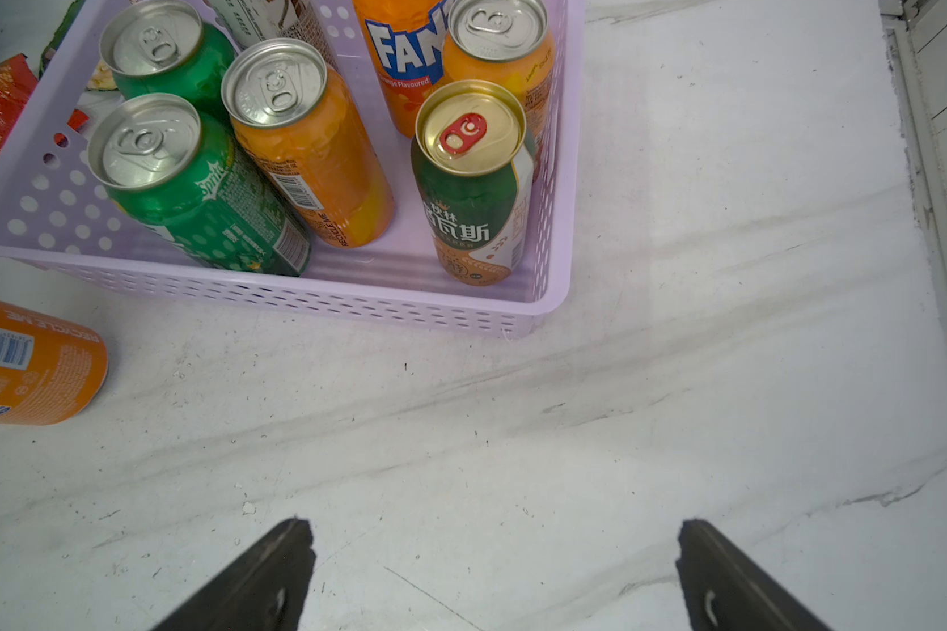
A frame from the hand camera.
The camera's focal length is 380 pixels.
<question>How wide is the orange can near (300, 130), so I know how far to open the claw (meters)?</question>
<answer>0.060 meters</answer>
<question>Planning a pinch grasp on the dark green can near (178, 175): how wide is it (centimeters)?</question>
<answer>6.0 centimeters</answer>
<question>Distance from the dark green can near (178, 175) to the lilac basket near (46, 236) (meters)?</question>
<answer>0.148 meters</answer>
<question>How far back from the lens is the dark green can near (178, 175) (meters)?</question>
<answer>0.183 meters</answer>
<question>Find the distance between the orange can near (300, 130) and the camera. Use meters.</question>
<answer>0.194 meters</answer>
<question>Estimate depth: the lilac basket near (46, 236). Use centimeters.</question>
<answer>24.3 centimeters</answer>
